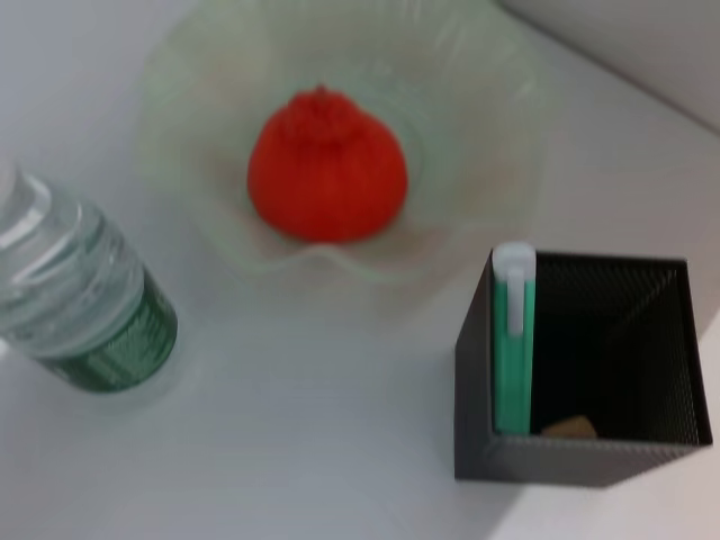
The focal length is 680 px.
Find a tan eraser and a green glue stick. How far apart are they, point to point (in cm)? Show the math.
Tan eraser: at (567, 425), depth ~ 32.1 cm
Green glue stick: at (512, 351), depth ~ 26.0 cm
Gap in the image plane ~ 5.7 cm
Depth gap = 32.1 - 26.0 = 6.1 cm
Distance = sqrt(gap in the image plane**2 + depth gap**2) = sqrt(5.7**2 + 6.1**2) = 8.3 cm
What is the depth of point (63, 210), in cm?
22.9
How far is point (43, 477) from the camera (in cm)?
31.9
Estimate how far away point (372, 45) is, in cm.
42.2
